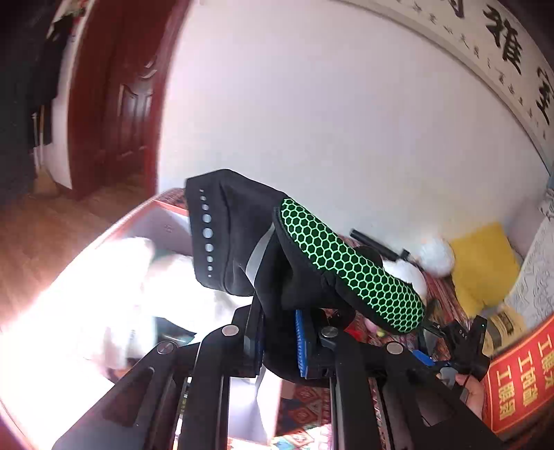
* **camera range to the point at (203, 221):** 10 centimeters
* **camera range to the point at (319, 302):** 9 centimeters
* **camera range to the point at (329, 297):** 8 centimeters
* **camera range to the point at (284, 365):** 9 centimeters
